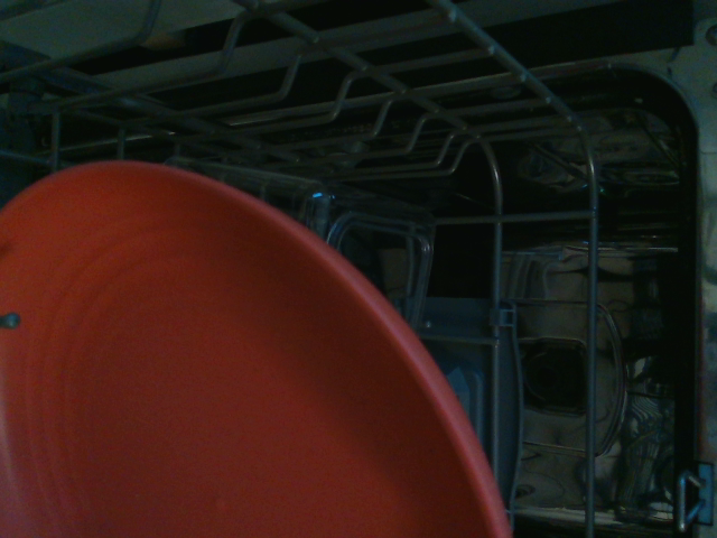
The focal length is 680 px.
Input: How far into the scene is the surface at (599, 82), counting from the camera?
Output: The surface at (599, 82) sits about 365 millimetres away.
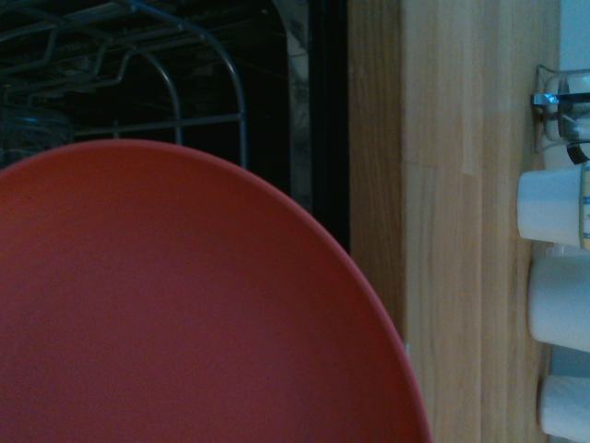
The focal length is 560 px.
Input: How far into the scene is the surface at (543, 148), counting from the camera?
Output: The surface at (543, 148) sits about 625 millimetres away.
